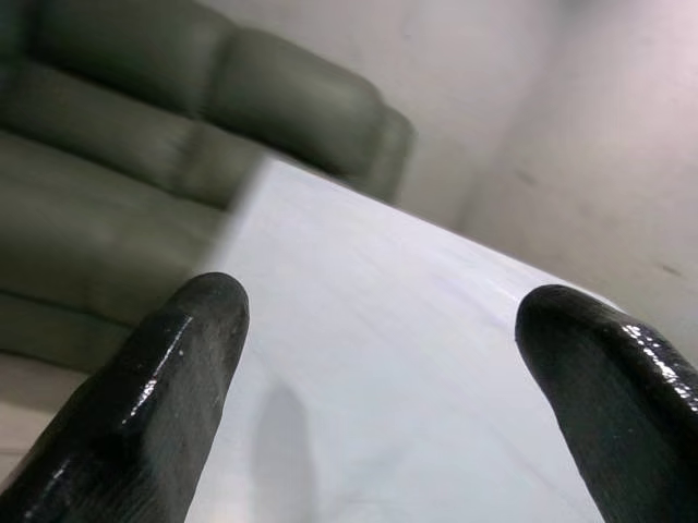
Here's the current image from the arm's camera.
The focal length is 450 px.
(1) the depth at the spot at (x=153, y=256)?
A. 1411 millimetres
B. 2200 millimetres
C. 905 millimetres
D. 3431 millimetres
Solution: C
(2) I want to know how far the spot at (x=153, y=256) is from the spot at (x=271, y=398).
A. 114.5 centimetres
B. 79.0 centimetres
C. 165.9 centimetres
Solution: B
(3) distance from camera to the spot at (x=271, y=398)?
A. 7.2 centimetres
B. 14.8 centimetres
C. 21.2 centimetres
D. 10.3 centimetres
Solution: C
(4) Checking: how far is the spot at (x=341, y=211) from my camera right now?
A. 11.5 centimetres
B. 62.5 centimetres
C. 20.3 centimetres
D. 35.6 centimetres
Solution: B
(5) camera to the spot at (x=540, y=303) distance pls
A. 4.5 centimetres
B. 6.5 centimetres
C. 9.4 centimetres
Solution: C
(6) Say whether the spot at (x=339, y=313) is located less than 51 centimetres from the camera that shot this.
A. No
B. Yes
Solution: B
